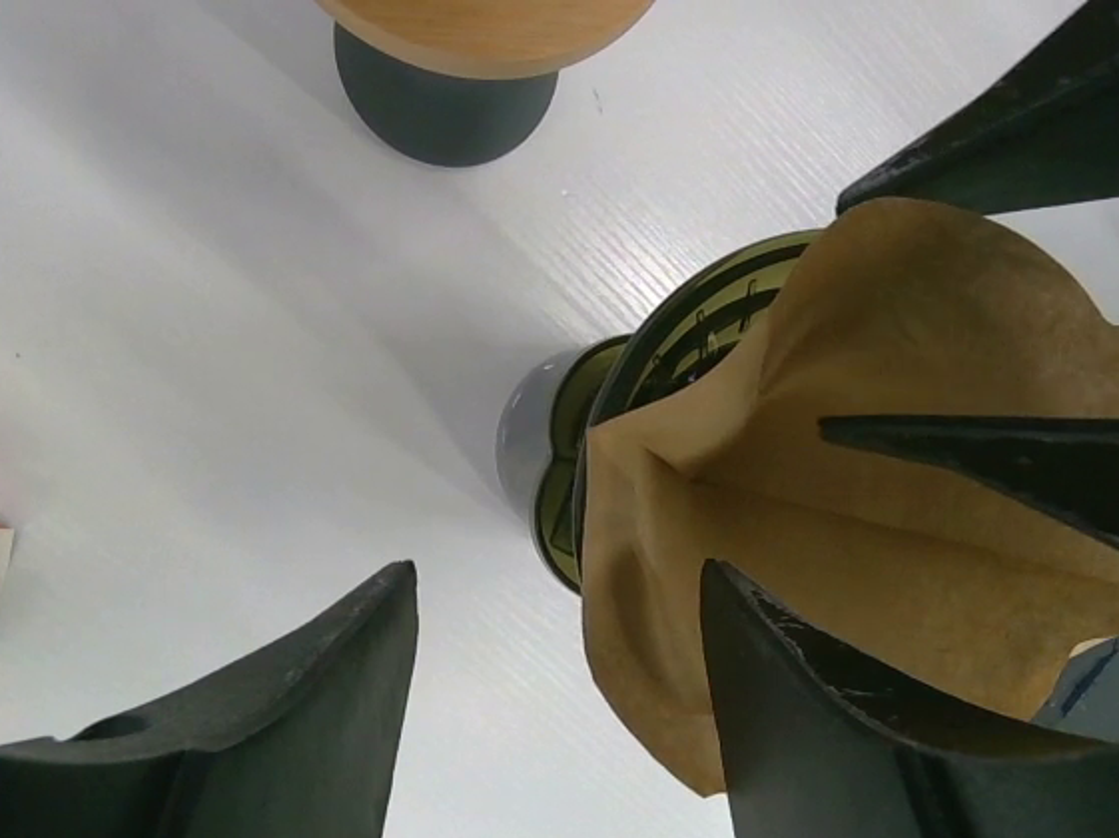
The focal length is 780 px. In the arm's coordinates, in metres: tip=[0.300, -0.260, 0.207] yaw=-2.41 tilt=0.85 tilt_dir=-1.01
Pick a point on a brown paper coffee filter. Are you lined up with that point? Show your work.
Brown paper coffee filter: at (916, 308)
Spot straight below the gripper: (557, 577)
Offset right in the picture ≈ 0.071 m
Offset up in the picture ≈ 0.052 m
Picture right, in the arm's axes = (cos(yaw), sin(yaw)) = (cos(-2.41), sin(-2.41)) = (-0.744, -0.668)
Picture up, in the arm's axes = (-sin(yaw), cos(yaw)) = (0.668, -0.744)
Move = offset right × picture right + offset up × picture up = 0.071 × (-0.744, -0.668) + 0.052 × (0.668, -0.744) = (-0.018, -0.086) m
Target = tip + move = (0.300, -0.260) + (-0.018, -0.086) = (0.282, -0.346) m
Distance to move = √((-0.018)² + (-0.086)²) = 0.088 m
Lined up (within 0.02 m)? 0.088 ≥ 0.02, so no
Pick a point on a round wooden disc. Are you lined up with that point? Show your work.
Round wooden disc: at (455, 38)
Spot straight below the gripper: (557, 577)
Offset right in the picture ≈ -0.016 m
Offset up in the picture ≈ 0.126 m
Picture right, in the arm's axes = (cos(yaw), sin(yaw)) = (cos(-2.41), sin(-2.41)) = (-0.744, -0.668)
Picture up, in the arm's axes = (-sin(yaw), cos(yaw)) = (0.668, -0.744)
Move = offset right × picture right + offset up × picture up = -0.016 × (-0.744, -0.668) + 0.126 × (0.668, -0.744) = (0.096, -0.083) m
Target = tip + move = (0.300, -0.260) + (0.096, -0.083) = (0.396, -0.343) m
Distance to move = √(0.096² + (-0.083)²) = 0.127 m
Lined up (within 0.02 m)? 0.127 ≥ 0.02, so no
